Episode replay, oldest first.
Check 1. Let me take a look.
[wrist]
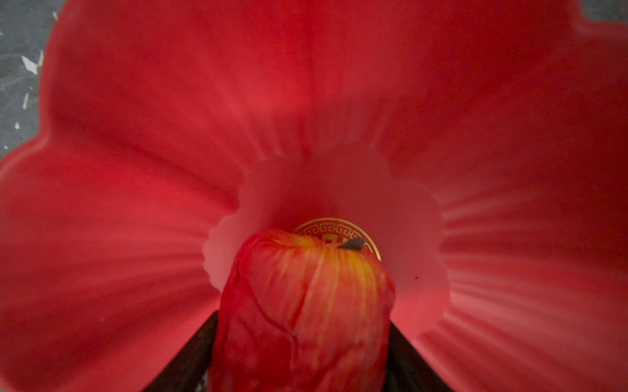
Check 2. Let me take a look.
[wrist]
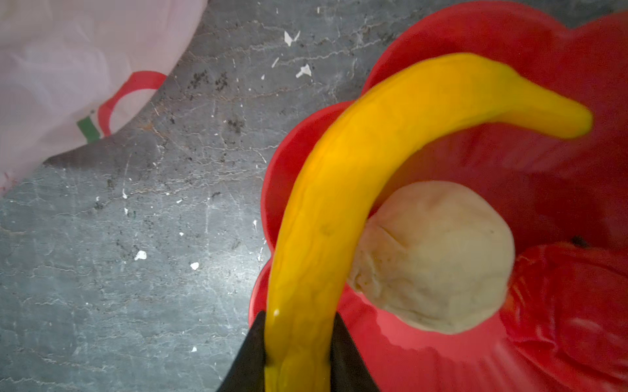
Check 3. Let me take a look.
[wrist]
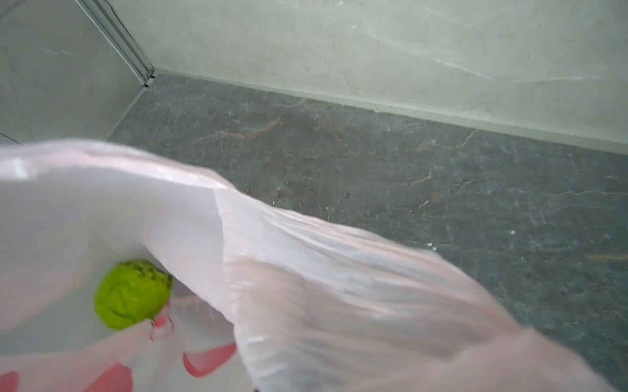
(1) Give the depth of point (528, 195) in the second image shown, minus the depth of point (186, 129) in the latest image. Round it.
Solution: -31cm
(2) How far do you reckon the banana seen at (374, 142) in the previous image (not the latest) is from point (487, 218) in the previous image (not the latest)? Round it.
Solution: 7cm
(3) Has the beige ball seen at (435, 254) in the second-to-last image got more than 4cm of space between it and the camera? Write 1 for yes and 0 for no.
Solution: 1
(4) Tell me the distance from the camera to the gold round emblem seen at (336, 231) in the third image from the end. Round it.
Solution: 12cm
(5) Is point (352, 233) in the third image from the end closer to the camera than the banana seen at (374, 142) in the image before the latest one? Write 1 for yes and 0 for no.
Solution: 0
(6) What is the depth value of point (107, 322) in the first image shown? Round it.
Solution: 9cm
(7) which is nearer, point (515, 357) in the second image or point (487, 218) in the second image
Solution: Point (487, 218) in the second image
